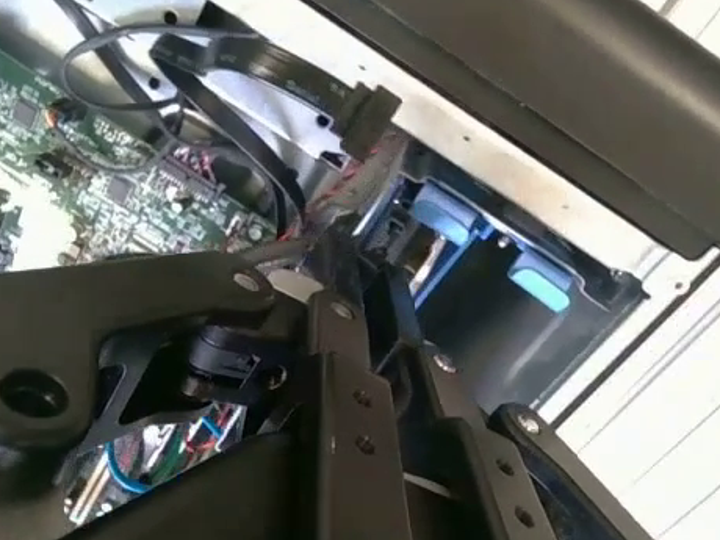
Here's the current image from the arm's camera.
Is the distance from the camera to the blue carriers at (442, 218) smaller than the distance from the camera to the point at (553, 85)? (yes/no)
no
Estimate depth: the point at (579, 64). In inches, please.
Maybe 5.3 inches.
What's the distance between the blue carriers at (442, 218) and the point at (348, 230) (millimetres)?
Around 29 millimetres.
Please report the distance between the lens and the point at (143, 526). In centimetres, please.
Close to 6.5 centimetres.
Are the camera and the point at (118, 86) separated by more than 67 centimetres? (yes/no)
no
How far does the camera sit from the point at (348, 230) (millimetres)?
Its depth is about 176 millimetres.
